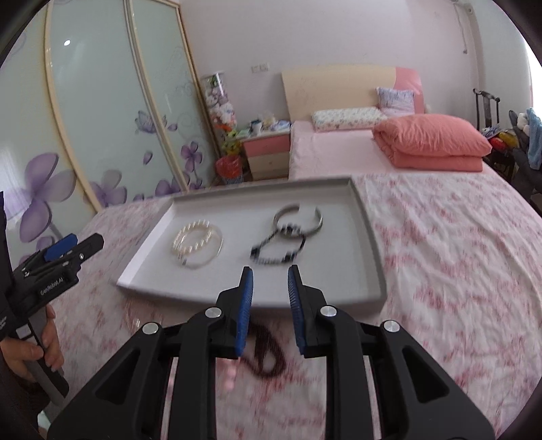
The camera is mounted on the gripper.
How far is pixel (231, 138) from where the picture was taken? 197 centimeters.
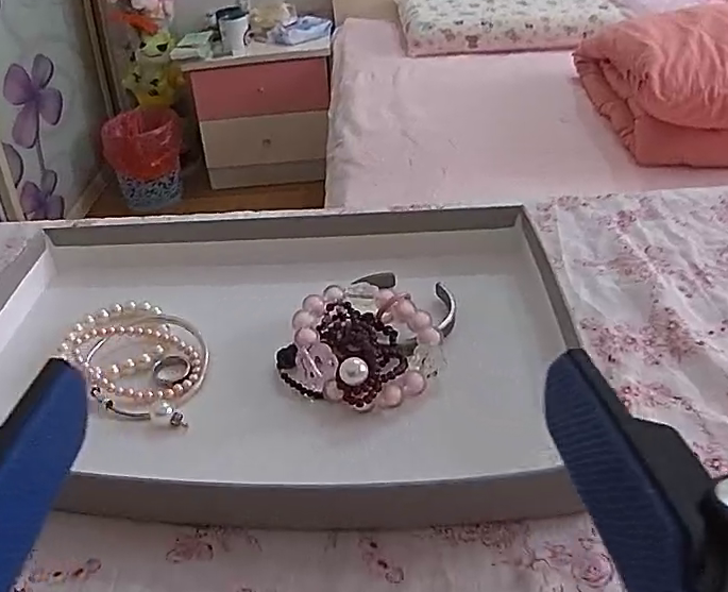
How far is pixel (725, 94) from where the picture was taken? 101 centimeters.
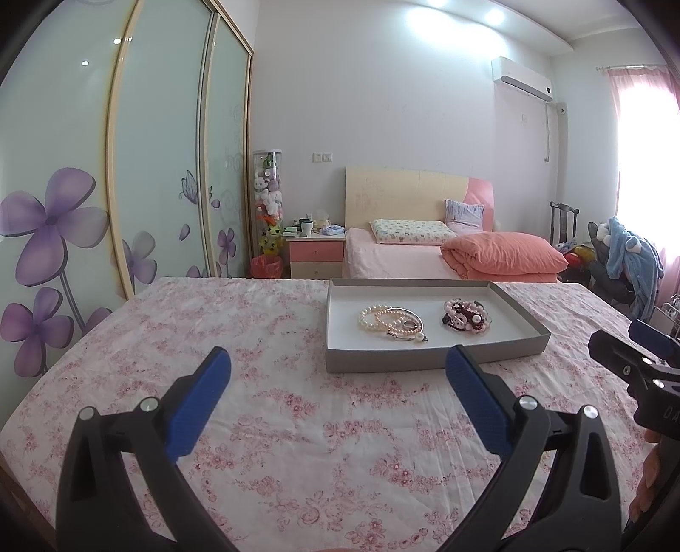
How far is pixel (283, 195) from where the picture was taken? 225 centimeters.
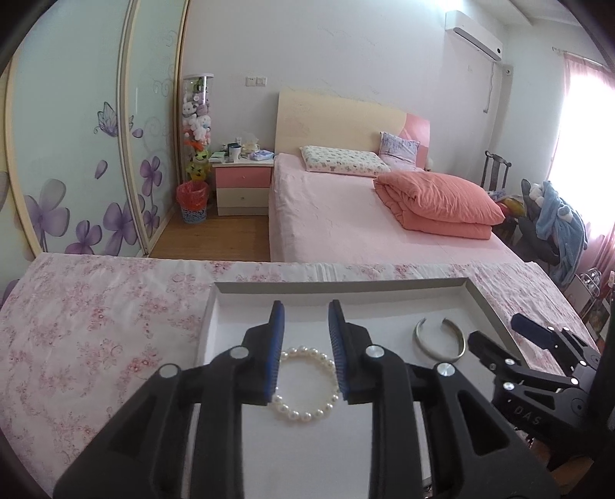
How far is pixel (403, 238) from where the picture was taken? 103 centimeters.
